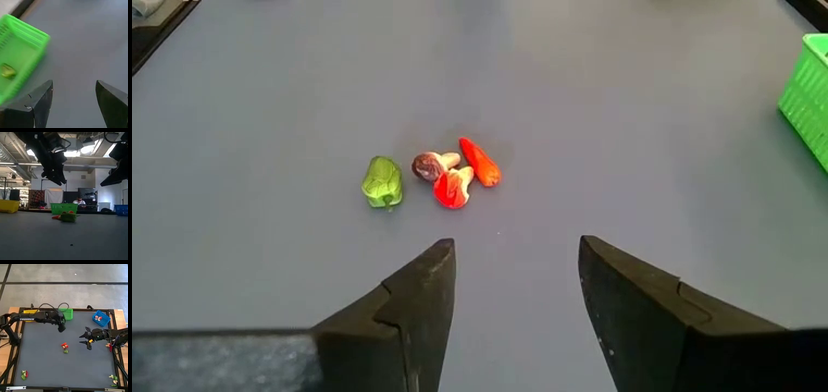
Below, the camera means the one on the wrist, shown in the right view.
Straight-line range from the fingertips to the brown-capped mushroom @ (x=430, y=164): 15 cm.
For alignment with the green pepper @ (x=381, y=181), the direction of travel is left.
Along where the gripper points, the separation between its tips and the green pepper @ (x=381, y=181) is 13 cm.
